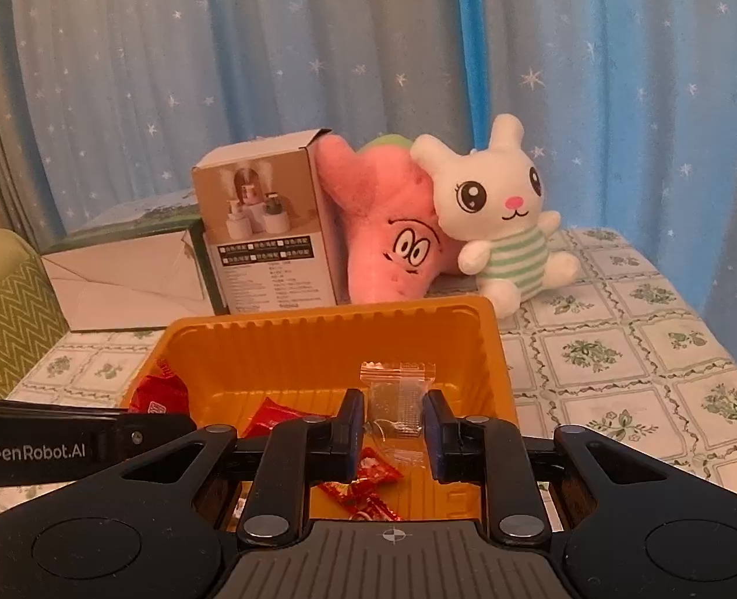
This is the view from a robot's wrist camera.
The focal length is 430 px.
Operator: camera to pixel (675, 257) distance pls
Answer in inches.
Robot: That's 23.1 in.
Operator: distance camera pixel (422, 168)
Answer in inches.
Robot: About 16.4 in from the camera.
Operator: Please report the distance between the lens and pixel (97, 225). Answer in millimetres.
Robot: About 527 mm from the camera.
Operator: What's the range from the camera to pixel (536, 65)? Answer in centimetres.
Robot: 47.9 cm from the camera.
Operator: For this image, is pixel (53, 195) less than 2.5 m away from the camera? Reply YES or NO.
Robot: YES
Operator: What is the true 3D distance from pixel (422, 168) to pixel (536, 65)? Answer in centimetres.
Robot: I get 24.7 cm.
